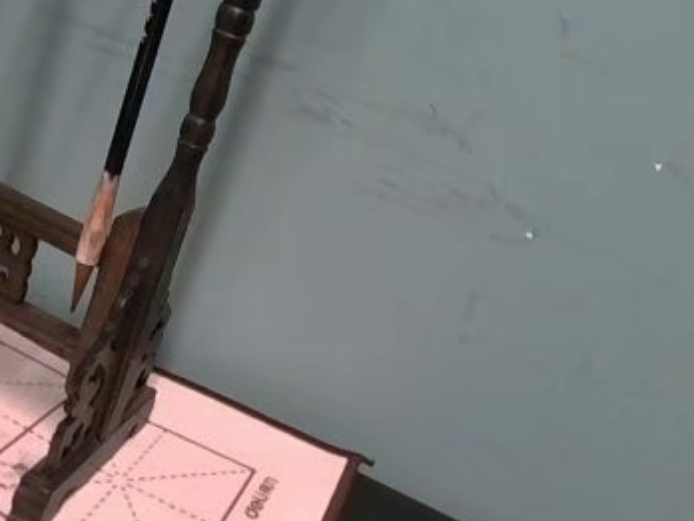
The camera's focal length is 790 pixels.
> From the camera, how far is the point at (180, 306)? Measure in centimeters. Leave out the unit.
43.2
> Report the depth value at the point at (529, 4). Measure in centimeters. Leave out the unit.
36.5
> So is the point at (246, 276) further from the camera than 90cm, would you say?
no
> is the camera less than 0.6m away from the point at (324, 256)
yes
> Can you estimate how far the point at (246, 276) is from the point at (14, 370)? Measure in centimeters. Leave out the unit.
12.9
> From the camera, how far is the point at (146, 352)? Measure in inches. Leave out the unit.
13.1
